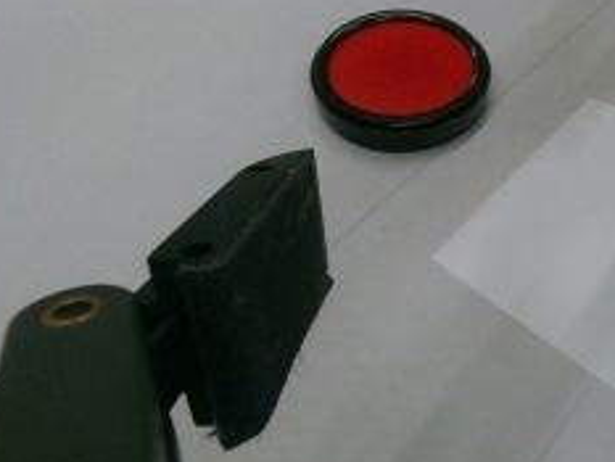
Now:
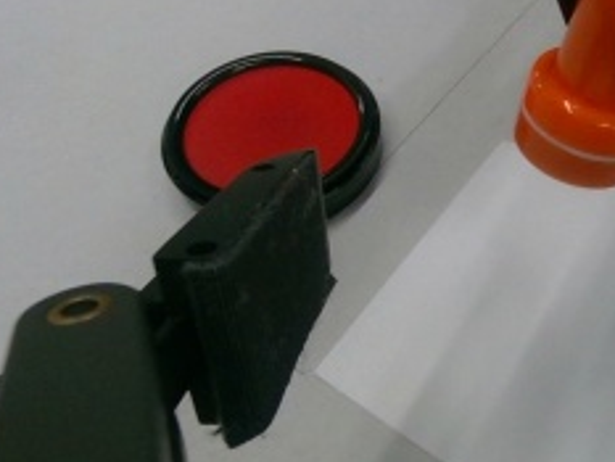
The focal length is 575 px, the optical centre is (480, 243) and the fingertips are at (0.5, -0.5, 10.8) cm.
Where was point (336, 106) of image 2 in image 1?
[454, 56]
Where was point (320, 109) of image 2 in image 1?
[441, 57]
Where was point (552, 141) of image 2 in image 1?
out of view
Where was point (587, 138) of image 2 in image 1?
out of view
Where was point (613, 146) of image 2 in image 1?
out of view
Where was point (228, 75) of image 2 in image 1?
[368, 24]
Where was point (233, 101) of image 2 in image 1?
[370, 45]
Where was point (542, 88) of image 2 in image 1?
out of view
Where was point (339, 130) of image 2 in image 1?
[456, 74]
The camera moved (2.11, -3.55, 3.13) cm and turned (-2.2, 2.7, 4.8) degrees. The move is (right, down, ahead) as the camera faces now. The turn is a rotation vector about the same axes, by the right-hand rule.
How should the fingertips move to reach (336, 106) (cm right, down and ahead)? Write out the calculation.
Match in image 1: (454, 56)
Lens distortion: small
With the camera's turn undone = (454, 56) rotated by (2.2, -2.7, -4.8) degrees = (409, 35)
Parallax in x = 409 - 336 = 73 px
Pixels from centre = 409 - 480 = -71 px
Depth = (focal length * move right - pixels from centre * move ahead) / parallax = (575 * 2.11 - (-71) * 3.13) / 73 = (1213.25 - (-222.23)) / 73 = 1435.48 / 73 = 19.7 cm
Right of the camera = (x - centre x) * depth / focal length = (336 - 480) * 19.7 / 575 = -4.9 cm
Down from the camera = (y - centre y) * depth / focal length = (106 - 243) * 19.7 / 575 = -4.7 cm
From the fingertips = (right, down, depth) - fingertips = (-4.9, -4.7, 19.7) - (0.5, -0.5, 10.8) = (-5.4, -4.2, 8.9) cm
Between the fingers? no
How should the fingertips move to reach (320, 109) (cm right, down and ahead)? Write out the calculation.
Match in image 1: (441, 57)
Lens distortion: small
With the camera's turn undone = (441, 57) rotated by (2.2, -2.7, -4.8) degrees = (396, 36)
Parallax in x = 396 - 320 = 76 px
Pixels from centre = 396 - 480 = -84 px
Depth = (focal length * move right - pixels from centre * move ahead) / parallax = (575 * 2.11 - (-84) * 3.13) / 76 = (1213.25 - (-262.92)) / 76 = 1476.17 / 76 = 19.4 cm
Right of the camera = (x - centre x) * depth / focal length = (320 - 480) * 19.4 / 575 = -5.4 cm
Down from the camera = (y - centre y) * depth / focal length = (109 - 243) * 19.4 / 575 = -4.5 cm
From the fingertips = (right, down, depth) - fingertips = (-5.4, -4.5, 19.4) - (0.5, -0.5, 10.8) = (-5.9, -4.0, 8.6) cm
Between the fingers? no
